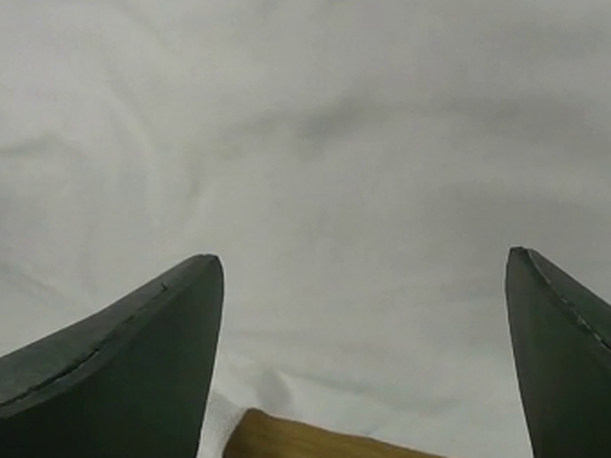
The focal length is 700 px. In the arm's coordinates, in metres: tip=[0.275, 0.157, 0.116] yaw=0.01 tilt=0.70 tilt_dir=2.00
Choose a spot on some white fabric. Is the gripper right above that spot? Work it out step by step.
White fabric: at (345, 20)
Where the gripper would land: (457, 176)
Error right in the image ~ -0.036 m
Error up in the image ~ 0.049 m
Image right, in the arm's axes = (cos(yaw), sin(yaw)) = (cos(0.01), sin(0.01)) = (1.000, 0.010)
Image up, in the arm's axes = (-sin(yaw), cos(yaw)) = (-0.010, 1.000)
Move = error right * image right + error up * image up = -0.036 * (1.000, 0.010) + 0.049 * (-0.010, 1.000) = (-0.036, 0.049) m
Target = tip + move = (0.275, 0.157) + (-0.036, 0.049) = (0.239, 0.206) m
Distance to move = sqrt((-0.036)**2 + 0.049**2) = 0.061 m
Lined up (within 0.02 m)? 0.061 >= 0.02, so no
